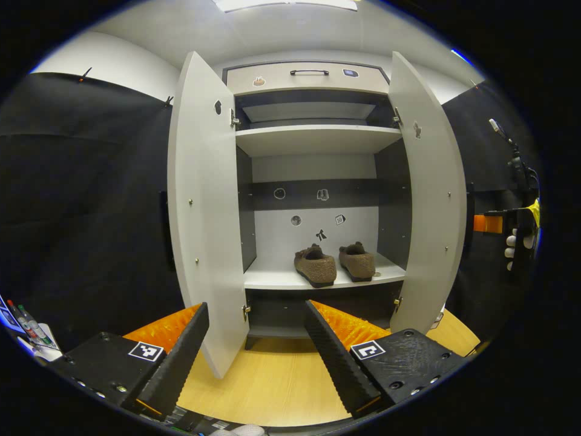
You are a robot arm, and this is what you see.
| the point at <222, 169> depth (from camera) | 37.5 centimetres |
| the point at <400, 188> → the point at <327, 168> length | 30.4 centimetres |
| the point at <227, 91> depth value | 38.8 centimetres |
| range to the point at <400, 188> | 53.4 centimetres |
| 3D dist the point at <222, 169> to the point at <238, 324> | 43.6 centimetres |
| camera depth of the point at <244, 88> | 43.6 centimetres |
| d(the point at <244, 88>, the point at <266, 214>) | 51.6 centimetres |
